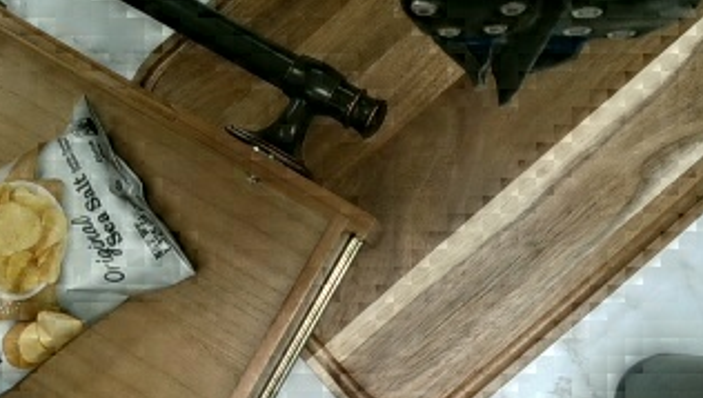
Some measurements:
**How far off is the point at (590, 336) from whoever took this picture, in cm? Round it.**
43 cm

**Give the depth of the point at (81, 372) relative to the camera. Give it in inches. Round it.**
17 in

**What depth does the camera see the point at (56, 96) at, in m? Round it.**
0.43 m

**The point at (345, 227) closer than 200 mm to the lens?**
no

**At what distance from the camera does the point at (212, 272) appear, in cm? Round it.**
43 cm

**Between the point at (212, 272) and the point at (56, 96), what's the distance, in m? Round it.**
0.14 m

